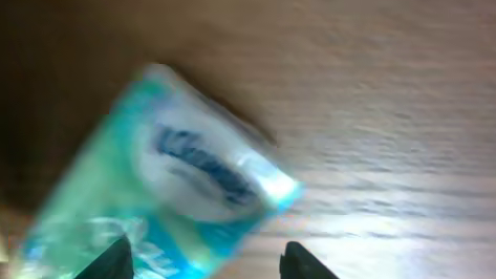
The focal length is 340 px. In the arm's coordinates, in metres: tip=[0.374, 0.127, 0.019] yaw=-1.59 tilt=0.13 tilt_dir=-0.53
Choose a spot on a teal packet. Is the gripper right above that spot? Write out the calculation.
Teal packet: at (166, 183)
Going straight down, the gripper lands at: (205, 258)
Error right in the image ≈ -0.010 m
Error up in the image ≈ 0.022 m
Image right, in the arm's axes = (cos(yaw), sin(yaw)) = (cos(-1.59), sin(-1.59)) = (-0.019, -1.000)
Image up, in the arm's axes = (-sin(yaw), cos(yaw)) = (1.000, -0.019)
Move = error right × image right + error up × image up = -0.010 × (-0.019, -1.000) + 0.022 × (1.000, -0.019) = (0.022, 0.010) m
Goal = tip + move = (0.374, 0.127) + (0.022, 0.010) = (0.396, 0.137) m
Distance to move = √(0.022² + 0.010²) = 0.024 m
Lined up (within 0.02 m)? 0.024 ≥ 0.02, so no
